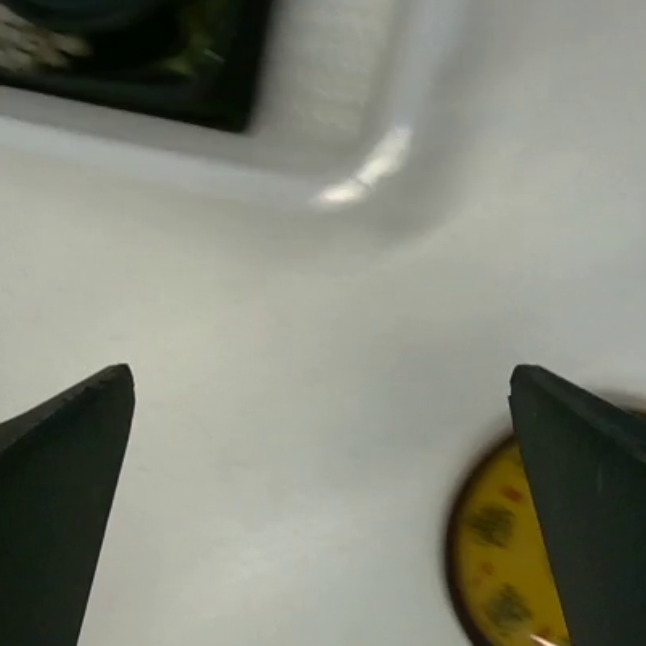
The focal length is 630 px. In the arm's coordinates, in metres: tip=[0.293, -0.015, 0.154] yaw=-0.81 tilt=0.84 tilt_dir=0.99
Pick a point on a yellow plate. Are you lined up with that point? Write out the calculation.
Yellow plate: at (503, 569)
Where the gripper would land if it went straight down: (406, 322)
Offset right in the image ≈ 0.047 m
Offset up in the image ≈ -0.118 m
Image right, in the arm's axes = (cos(yaw), sin(yaw)) = (cos(-0.81), sin(-0.81)) = (0.689, -0.724)
Image up, in the arm's axes = (-sin(yaw), cos(yaw)) = (0.724, 0.689)
Move = offset right × image right + offset up × image up = 0.047 × (0.689, -0.724) + (-0.118) × (0.724, 0.689) = (-0.053, -0.115) m
Goal = tip + move = (0.293, -0.015) + (-0.053, -0.115) = (0.240, -0.130) m
Distance to move = √((-0.053)² + (-0.115)²) = 0.127 m
Lined up (within 0.02 m)? 0.127 ≥ 0.02, so no
